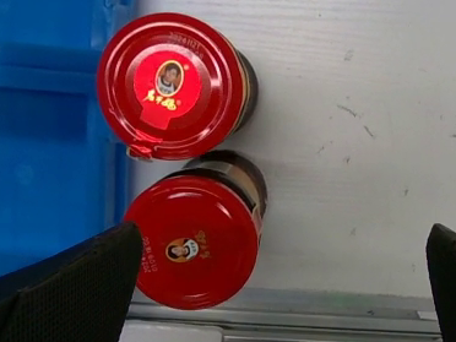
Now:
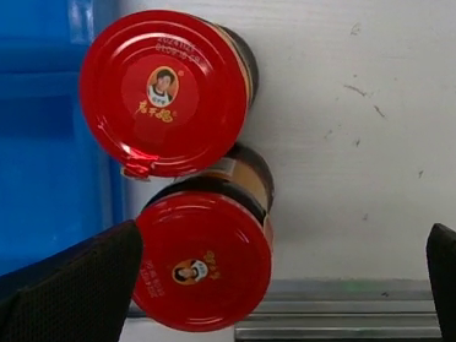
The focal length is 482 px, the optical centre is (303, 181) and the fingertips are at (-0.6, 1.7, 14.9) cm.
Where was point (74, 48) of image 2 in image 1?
[94, 52]
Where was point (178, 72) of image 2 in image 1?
[184, 66]
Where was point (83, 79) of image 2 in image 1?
[101, 68]
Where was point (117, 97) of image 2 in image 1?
[128, 85]
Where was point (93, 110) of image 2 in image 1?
[107, 96]
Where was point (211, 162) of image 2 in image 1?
[208, 151]
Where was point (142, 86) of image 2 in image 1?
[152, 76]
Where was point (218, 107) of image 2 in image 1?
[216, 100]
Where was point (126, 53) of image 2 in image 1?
[141, 47]
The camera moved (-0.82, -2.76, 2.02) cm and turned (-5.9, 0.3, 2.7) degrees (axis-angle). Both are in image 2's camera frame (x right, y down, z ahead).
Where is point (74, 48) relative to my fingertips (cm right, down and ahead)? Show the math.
In image 1: (94, 52)
Lens distortion: small
Corrected for the turn = (94, 52) rotated by (5.9, -0.3, -2.7) degrees = (77, 7)
Parallax in y = 7 − 48 = -41 px
Pixels from centre = 7 − 181 = -174 px
Depth = (focal length × move down − pixels from centre × move ahead) / parallax = (482 × (-2.76) − (-174) × 2.02) / (-41) = (-1330.32 − (-351.48)) / (-41) = -978.84 / (-41) = 23.9 cm
Right of the camera ≈ -11.5 cm
Down from the camera ≈ -6.7 cm
Offset = (right, down, depth) − fingertips = (-11.5, -6.7, 23.9) − (-0.6, 1.7, 14.9) = (-10.9, -8.4, 9.0) cm
Would closing now pinch that exact spot? no
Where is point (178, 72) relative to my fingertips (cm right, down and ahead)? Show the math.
In image 1: (184, 66)
Lens distortion: small
Corrected for the turn = (184, 66) rotated by (5.9, -0.3, -2.7) degrees = (171, 18)
Parallax in y = 18 − 72 = -54 px
Pixels from centre = 18 − 181 = -163 px
Depth = (focal length × move down − pixels from centre × move ahead) / parallax = (482 × (-2.76) − (-163) × 2.02) / (-54) = (-1330.32 − (-329.26)) / (-54) = -1001.06 / (-54) = 18.5 cm
Right of the camera = (x − centre x) × depth / focal length = (178 − 303) × 18.5 / 482 = -4.8 cm
Down from the camera = (y − centre y) × depth / focal length = (72 − 181) × 18.5 / 482 = -4.2 cm
Offset = (right, down, depth) − fingertips = (-4.8, -4.2, 18.5) − (-0.6, 1.7, 14.9) = (-4.2, -5.9, 3.6) cm
Would closing now pinch that exact spot? no
